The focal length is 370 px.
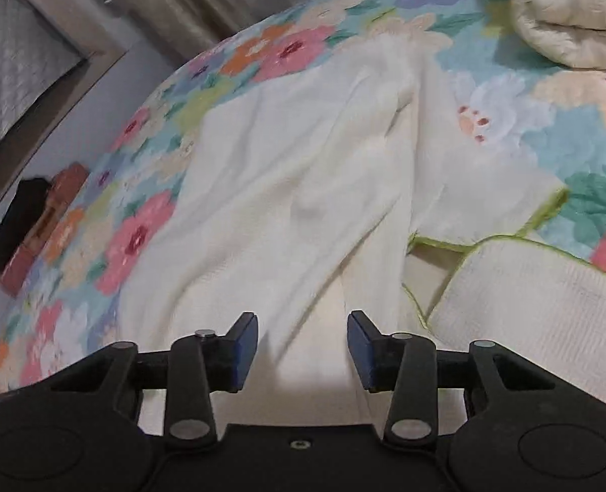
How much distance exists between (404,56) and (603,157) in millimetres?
231

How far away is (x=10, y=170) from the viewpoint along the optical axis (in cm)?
96.2

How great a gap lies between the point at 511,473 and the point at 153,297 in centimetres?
28.4

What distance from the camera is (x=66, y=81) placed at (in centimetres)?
109.5

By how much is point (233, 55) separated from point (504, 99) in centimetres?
65.5

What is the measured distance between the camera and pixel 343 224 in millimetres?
248

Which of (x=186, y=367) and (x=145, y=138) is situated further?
(x=145, y=138)

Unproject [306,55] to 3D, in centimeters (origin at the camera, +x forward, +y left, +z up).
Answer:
(50.1, -0.5, 27.8)

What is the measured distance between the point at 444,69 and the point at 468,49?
4.3 cm

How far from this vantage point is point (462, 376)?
3.51 inches

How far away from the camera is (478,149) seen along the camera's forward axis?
22.1 centimetres

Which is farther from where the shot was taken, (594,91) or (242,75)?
(242,75)

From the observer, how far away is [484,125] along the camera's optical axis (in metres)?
0.247

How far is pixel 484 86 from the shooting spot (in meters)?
0.270

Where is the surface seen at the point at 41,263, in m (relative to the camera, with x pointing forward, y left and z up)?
(0.727, 0.611, -0.044)

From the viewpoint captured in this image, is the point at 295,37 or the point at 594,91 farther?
the point at 295,37

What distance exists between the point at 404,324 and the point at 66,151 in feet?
4.453

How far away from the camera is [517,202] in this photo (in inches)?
6.92

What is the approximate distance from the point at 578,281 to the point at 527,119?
0.143 m

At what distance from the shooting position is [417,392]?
0.070 metres

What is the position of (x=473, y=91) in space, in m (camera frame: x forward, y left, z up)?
(0.273, -0.142, 0.128)

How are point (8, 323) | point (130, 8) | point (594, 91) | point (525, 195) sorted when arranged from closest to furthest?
point (525, 195), point (594, 91), point (8, 323), point (130, 8)

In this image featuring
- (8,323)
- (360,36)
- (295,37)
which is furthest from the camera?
(8,323)
